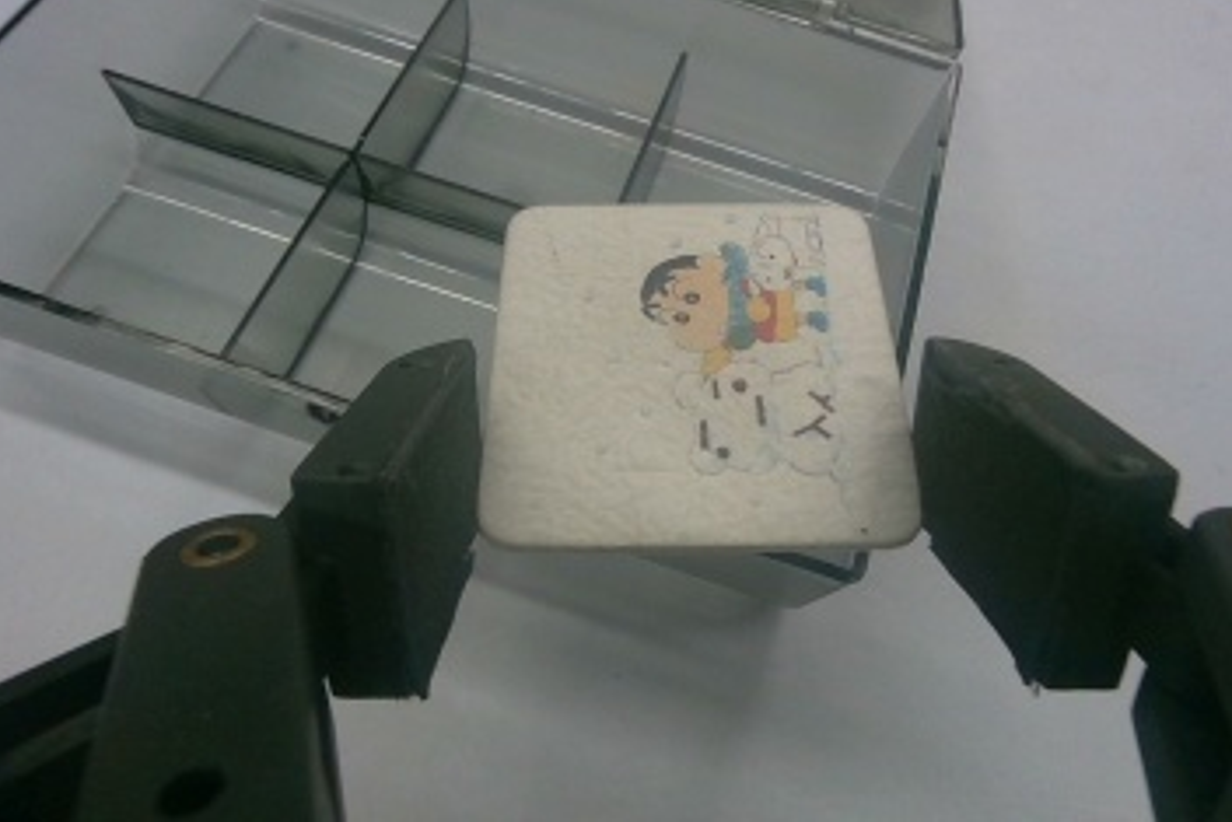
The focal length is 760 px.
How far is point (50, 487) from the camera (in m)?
0.15
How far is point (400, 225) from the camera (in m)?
0.18
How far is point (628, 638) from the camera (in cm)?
15.5
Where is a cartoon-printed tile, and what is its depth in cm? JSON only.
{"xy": [698, 428], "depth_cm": 9.1}
